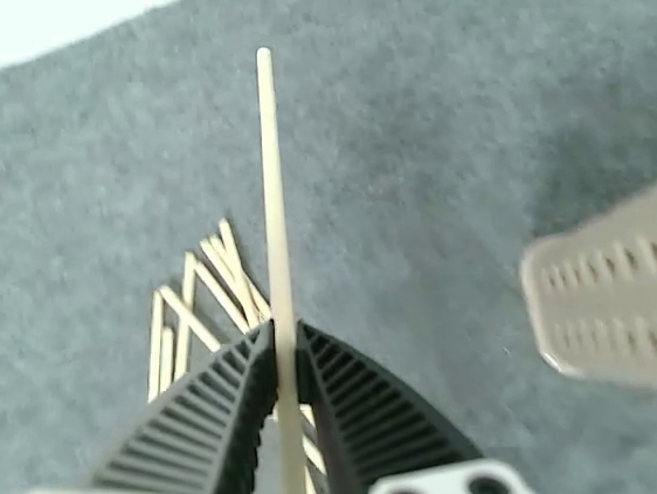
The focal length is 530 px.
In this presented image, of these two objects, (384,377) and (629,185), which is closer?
(384,377)

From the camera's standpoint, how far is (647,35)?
0.28 m

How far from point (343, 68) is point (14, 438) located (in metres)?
0.26

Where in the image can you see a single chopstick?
[267, 184]

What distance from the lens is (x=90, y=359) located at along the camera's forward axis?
277 millimetres

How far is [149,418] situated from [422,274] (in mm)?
200

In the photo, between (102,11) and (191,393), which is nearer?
(191,393)

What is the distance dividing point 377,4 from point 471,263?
0.15 meters

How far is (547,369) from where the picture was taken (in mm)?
265

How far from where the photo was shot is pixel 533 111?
28.3cm

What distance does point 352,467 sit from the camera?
84mm

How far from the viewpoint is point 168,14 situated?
0.982 feet

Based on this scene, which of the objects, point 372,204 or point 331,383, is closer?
point 331,383

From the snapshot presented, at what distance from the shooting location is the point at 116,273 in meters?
0.28

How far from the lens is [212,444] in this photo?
87mm

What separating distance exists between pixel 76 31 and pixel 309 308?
8.21 inches

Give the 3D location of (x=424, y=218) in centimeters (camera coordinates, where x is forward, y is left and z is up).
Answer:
(28.1, -5.1, 1.5)

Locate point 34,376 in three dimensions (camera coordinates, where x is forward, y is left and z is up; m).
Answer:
(0.278, 0.153, -0.067)
